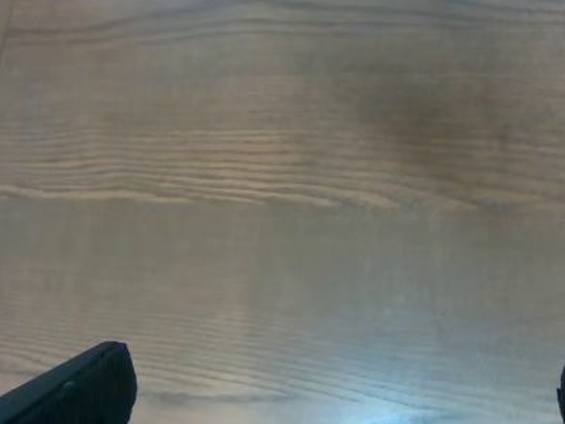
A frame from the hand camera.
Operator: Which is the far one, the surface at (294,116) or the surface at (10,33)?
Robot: surface at (10,33)
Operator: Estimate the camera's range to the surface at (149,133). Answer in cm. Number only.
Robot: 54.6
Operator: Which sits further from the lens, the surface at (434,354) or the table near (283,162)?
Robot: table near (283,162)
